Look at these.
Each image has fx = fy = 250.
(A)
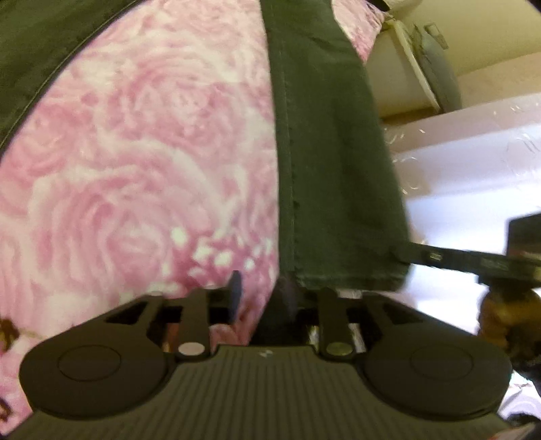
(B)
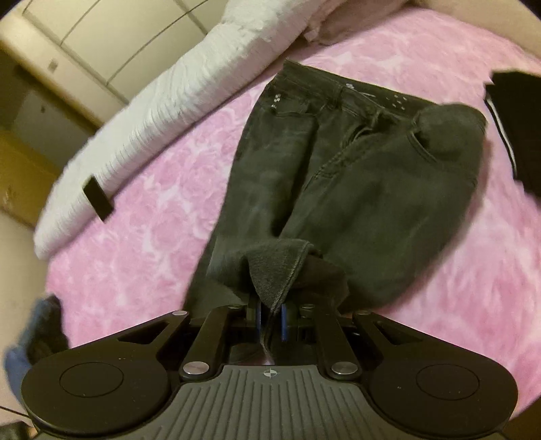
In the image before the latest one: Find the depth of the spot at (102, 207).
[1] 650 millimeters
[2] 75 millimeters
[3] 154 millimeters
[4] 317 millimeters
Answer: 3
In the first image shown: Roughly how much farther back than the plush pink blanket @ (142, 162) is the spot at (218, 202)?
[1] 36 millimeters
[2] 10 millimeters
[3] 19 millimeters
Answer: 1
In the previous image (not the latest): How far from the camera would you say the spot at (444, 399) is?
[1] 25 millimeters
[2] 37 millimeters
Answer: 2
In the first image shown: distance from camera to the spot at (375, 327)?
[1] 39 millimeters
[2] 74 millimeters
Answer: 2
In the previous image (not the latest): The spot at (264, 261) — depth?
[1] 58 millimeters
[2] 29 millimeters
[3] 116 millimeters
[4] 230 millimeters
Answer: 4
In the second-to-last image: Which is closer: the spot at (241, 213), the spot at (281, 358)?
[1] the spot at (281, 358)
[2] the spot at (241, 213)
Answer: 1
